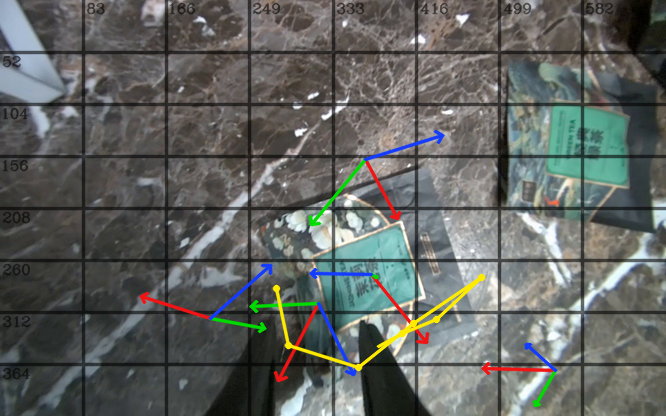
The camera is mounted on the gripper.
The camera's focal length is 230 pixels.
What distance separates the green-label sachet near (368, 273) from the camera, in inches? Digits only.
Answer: 4.5
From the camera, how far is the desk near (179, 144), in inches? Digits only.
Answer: 4.6
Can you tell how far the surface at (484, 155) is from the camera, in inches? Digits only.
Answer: 5.0
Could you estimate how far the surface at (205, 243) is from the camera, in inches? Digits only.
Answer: 4.5
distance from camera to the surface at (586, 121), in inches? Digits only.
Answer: 4.9
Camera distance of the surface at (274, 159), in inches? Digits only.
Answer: 4.7
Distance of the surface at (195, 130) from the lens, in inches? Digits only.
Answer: 4.6
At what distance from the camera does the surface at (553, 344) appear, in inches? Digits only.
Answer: 4.8
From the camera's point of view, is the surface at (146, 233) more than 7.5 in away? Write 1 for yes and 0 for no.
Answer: 0
